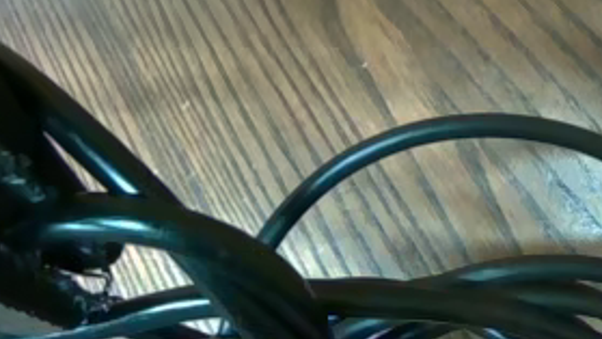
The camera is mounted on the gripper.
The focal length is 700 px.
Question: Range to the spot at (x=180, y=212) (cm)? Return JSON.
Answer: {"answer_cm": 8}

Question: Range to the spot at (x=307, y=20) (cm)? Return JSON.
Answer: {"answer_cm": 19}

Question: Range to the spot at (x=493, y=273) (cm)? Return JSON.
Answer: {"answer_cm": 14}

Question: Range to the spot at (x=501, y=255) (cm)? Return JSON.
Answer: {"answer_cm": 16}

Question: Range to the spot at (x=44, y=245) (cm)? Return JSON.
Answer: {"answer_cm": 9}

